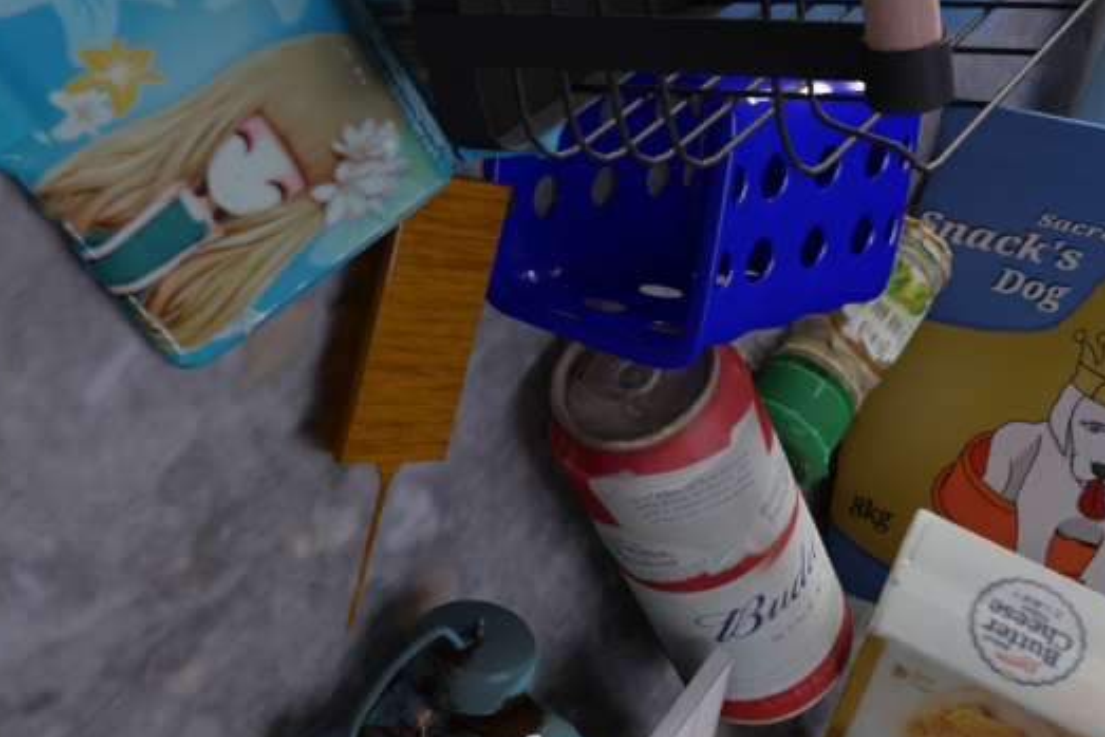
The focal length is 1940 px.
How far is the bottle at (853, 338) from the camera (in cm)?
72.8
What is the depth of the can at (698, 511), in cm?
65.3
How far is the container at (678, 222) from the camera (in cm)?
59.3
